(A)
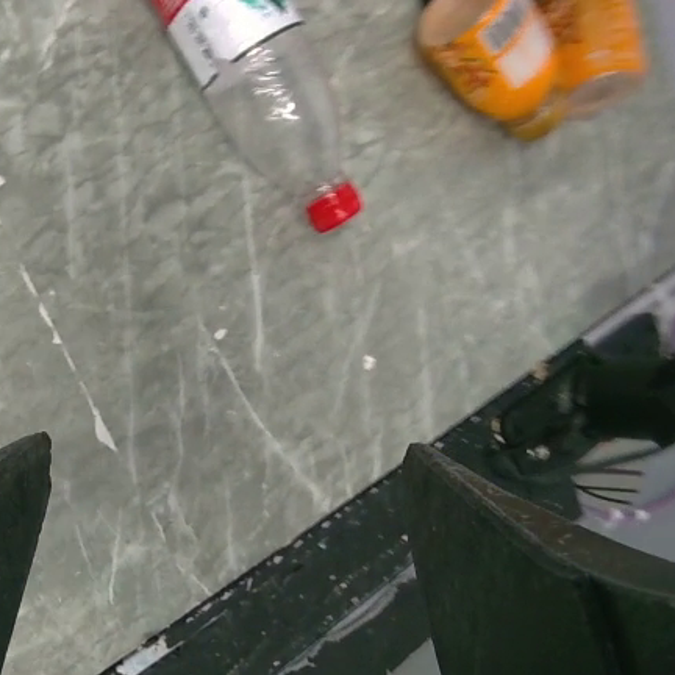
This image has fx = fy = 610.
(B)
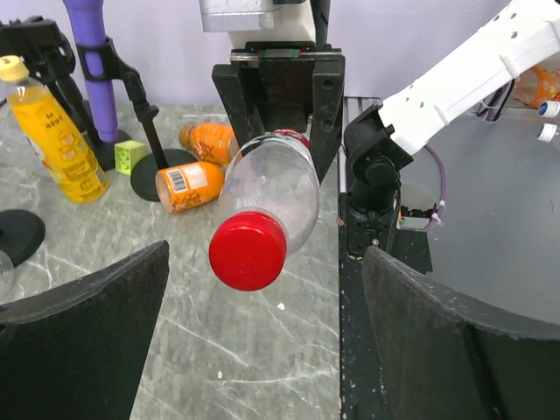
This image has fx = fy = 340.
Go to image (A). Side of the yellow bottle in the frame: right.
